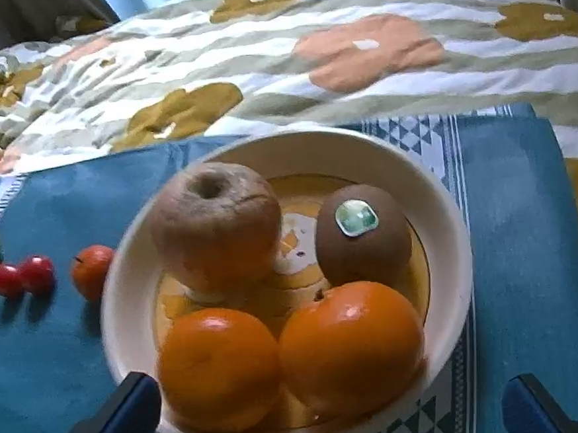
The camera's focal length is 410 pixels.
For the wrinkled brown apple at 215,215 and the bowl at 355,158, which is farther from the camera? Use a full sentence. Comparing the bowl at 355,158 and the wrinkled brown apple at 215,215, the more distant object is the bowl.
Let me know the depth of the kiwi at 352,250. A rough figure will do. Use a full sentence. The distance from the camera to the kiwi at 352,250 is 19 cm.
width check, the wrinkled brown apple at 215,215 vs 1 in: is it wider yes
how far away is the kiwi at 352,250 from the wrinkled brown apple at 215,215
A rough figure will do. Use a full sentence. distance from the wrinkled brown apple at 215,215 to the kiwi at 352,250 is roughly 7 cm
